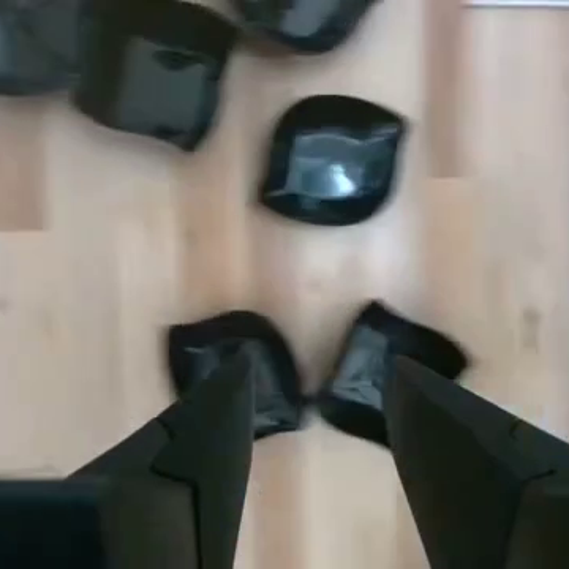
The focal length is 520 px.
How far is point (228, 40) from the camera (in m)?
0.320
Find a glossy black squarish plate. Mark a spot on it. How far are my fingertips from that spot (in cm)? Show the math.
Where the fingertips would meet: at (320, 375), depth ≈ 10.9 cm
Glossy black squarish plate: at (339, 135), depth ≈ 34.2 cm
Ahead = object depth − fingertip depth = 34.2 − 10.9 = 23.3 cm
Right of the fingertips ≈ 3.5 cm
Down from the fingertips ≈ -12.0 cm
Total distance = √(ahead² + right² + down²) = √(23.3² + 3.5² + (-12.0)²) = 26.4 cm
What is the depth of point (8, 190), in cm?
33.9
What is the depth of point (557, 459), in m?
0.063
